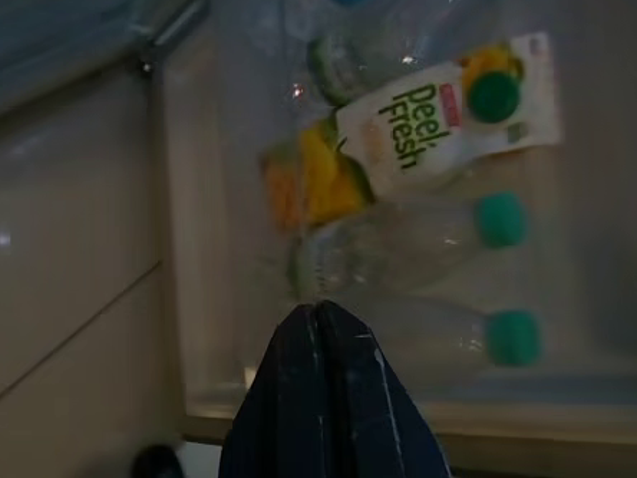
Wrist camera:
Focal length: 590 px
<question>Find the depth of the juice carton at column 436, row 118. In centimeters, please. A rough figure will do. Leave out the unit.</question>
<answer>34</answer>
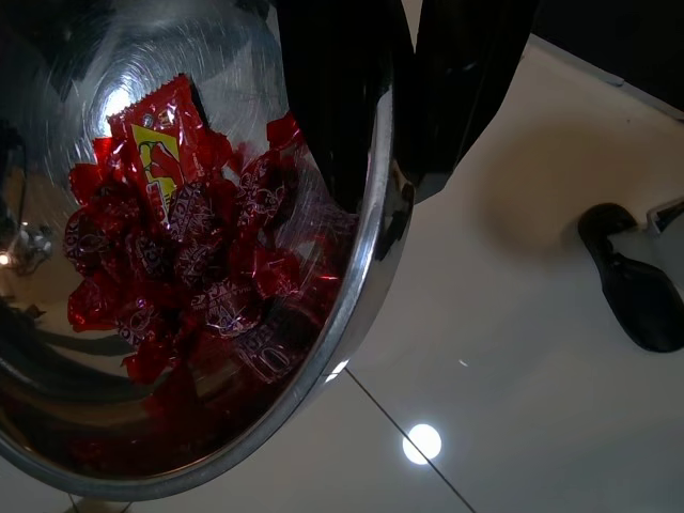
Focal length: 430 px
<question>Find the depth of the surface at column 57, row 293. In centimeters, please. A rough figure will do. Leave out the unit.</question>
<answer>16</answer>
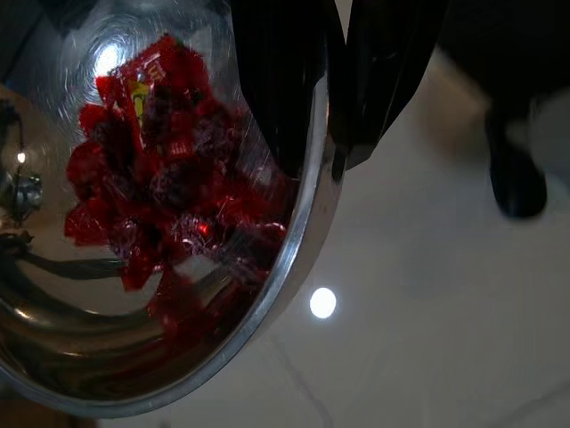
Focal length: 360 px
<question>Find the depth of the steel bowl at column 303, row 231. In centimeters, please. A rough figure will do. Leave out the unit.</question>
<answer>7</answer>
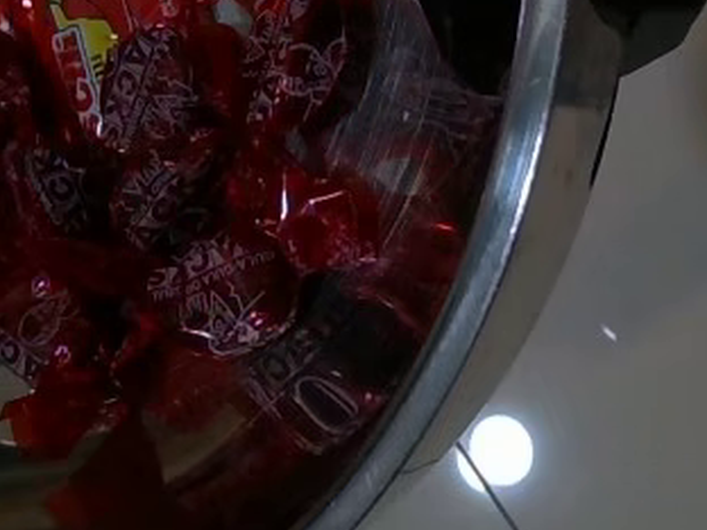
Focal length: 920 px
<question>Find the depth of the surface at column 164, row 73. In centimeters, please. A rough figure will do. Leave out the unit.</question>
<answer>14</answer>
